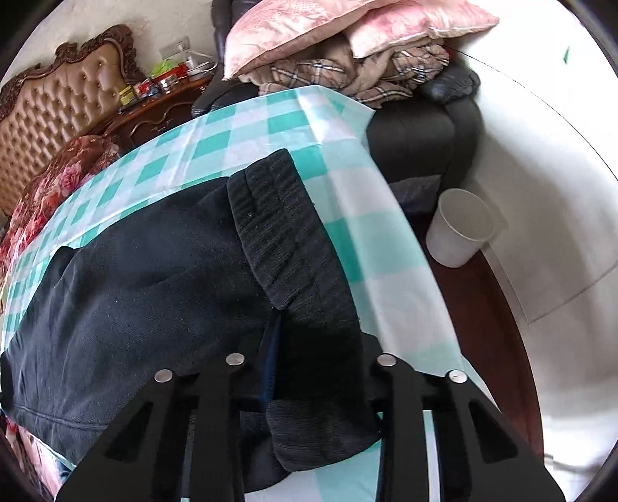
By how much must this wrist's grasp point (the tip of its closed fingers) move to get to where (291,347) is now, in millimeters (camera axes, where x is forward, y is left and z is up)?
(-22, 11, -6)

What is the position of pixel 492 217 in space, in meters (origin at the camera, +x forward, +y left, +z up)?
(0.616, -0.595, 0.129)

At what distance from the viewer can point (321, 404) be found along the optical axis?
0.091 metres

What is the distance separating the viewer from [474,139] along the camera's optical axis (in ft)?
1.789

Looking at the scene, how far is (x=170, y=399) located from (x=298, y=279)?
85 mm

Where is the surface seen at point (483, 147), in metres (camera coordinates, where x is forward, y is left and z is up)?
(0.579, -0.571, 0.365)

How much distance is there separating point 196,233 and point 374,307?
0.140 m

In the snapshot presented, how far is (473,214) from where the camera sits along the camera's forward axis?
26.37 inches

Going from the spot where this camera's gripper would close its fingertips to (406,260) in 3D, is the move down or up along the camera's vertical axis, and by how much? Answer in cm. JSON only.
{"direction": "up", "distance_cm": 3.4}

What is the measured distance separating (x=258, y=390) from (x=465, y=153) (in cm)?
80.8

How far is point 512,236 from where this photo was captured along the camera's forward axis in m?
0.569

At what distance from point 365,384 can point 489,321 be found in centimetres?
86.9

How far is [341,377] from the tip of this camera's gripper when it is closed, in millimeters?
39

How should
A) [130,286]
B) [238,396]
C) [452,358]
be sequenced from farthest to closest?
[130,286] → [452,358] → [238,396]

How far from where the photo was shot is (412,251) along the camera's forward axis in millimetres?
161

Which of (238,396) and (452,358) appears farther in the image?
(452,358)

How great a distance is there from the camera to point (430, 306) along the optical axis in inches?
5.51

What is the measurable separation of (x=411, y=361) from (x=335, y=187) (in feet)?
0.481

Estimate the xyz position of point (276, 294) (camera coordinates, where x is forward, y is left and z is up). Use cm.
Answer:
(12.3, 1.8, -1.9)

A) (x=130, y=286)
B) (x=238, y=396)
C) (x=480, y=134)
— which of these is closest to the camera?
(x=238, y=396)

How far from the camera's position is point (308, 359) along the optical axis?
0.337 ft

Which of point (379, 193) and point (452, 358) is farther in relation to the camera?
point (379, 193)

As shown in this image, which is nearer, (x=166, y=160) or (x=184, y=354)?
(x=184, y=354)

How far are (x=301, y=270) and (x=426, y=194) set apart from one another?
726 mm

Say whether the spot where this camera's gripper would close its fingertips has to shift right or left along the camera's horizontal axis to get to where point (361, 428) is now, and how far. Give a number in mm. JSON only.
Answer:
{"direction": "right", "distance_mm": 21}

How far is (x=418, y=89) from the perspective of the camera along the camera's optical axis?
0.529 m

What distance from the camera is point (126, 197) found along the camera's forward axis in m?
0.265
